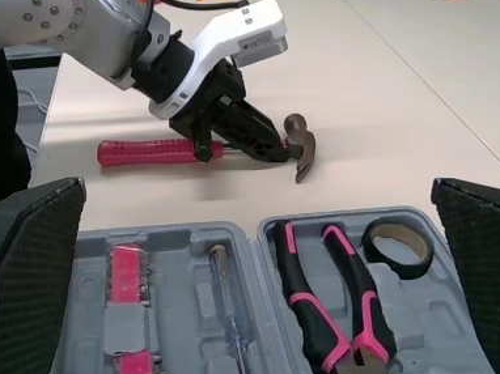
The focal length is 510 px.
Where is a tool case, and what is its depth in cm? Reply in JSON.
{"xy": [440, 365], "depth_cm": 26.1}
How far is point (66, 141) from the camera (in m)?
0.443
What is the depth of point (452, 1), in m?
0.786
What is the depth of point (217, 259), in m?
0.315
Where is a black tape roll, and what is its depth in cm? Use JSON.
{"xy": [381, 228], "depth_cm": 33.6}
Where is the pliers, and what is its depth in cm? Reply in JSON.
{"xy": [352, 364], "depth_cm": 25.5}
